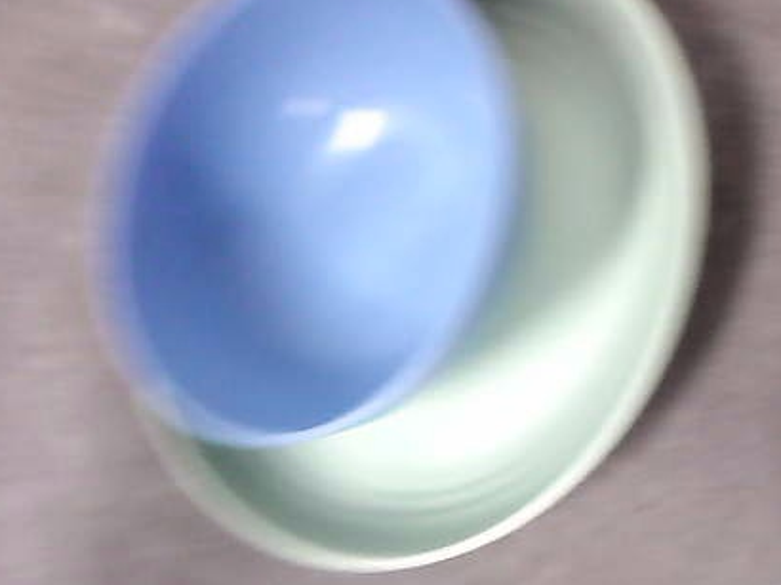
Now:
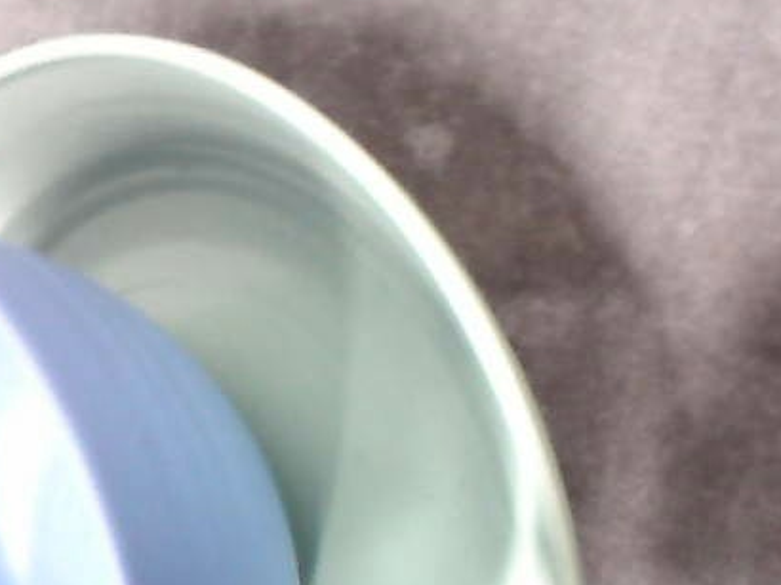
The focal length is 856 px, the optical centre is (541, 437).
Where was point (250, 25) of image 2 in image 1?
out of view
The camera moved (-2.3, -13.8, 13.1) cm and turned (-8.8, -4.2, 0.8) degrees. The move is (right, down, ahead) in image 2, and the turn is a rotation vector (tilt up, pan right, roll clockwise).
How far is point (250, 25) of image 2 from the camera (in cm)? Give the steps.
In image 1: out of view, so can't triangulate
Depth by eye ≈ 16.1 cm
